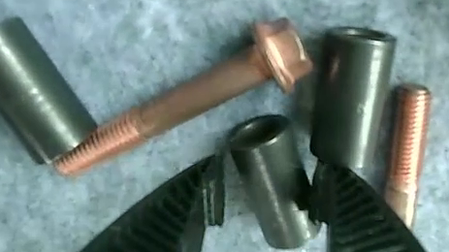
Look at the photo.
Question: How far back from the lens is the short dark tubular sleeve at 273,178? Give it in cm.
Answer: about 11.4 cm

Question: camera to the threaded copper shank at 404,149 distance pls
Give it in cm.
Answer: about 12.3 cm

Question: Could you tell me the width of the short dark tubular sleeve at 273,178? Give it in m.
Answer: about 0.017 m

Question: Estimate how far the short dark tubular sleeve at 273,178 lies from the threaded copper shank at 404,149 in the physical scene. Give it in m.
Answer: about 0.038 m

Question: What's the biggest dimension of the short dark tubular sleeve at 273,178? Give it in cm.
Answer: about 3.8 cm

